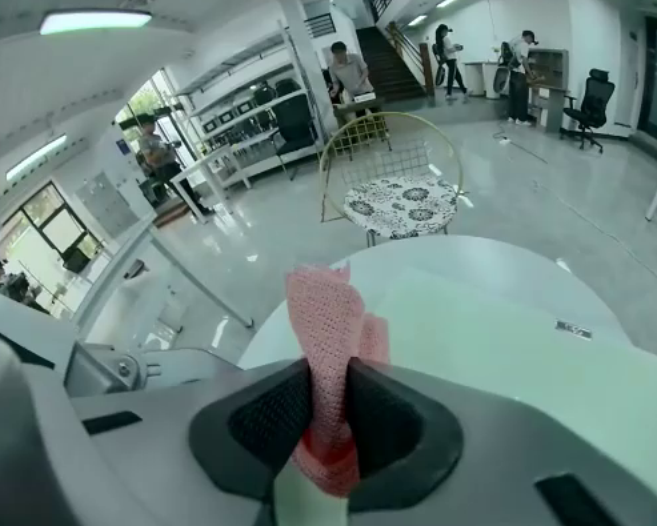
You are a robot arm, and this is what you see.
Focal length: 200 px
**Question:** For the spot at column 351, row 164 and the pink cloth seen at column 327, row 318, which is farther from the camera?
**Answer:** The spot at column 351, row 164 is the more distant one.

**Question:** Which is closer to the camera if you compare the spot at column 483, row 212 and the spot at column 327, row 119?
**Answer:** Closer: the spot at column 483, row 212

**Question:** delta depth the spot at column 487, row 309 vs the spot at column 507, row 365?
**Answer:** 0.03 m, approximately.

